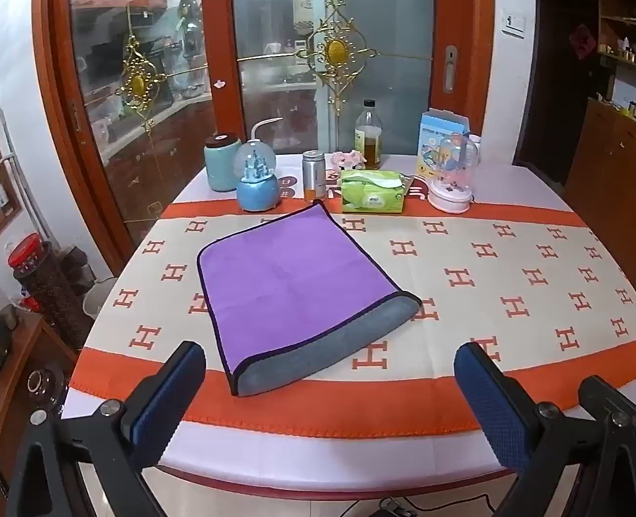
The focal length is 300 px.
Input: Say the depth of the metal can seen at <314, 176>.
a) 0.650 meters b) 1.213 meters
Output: a
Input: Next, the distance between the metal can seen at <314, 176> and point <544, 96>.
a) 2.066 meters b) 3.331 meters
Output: b
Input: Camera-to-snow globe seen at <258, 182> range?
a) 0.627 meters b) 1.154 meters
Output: a
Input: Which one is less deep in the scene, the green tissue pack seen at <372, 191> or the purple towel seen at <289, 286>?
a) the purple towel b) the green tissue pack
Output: a
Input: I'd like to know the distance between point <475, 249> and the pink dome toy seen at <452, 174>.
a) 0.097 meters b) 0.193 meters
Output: b
